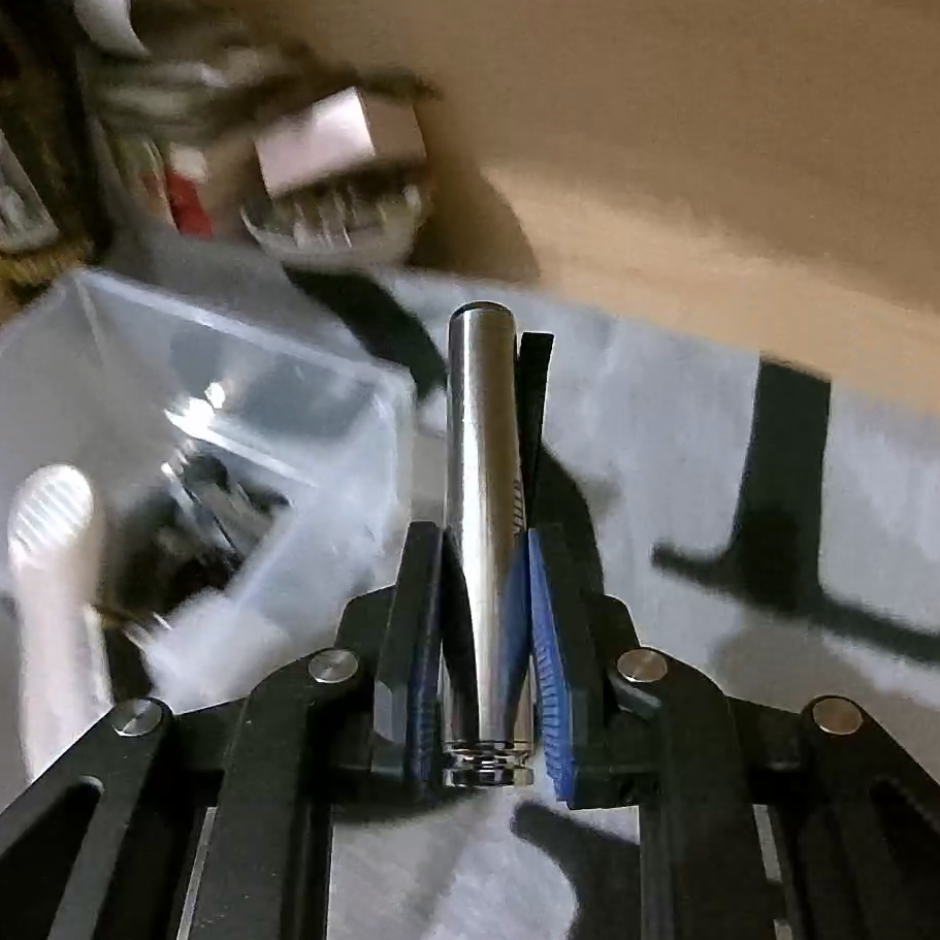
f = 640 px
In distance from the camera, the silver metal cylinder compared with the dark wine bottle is closer.
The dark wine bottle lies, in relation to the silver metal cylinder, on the left side of it in the image.
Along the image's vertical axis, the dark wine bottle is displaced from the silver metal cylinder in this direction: up.
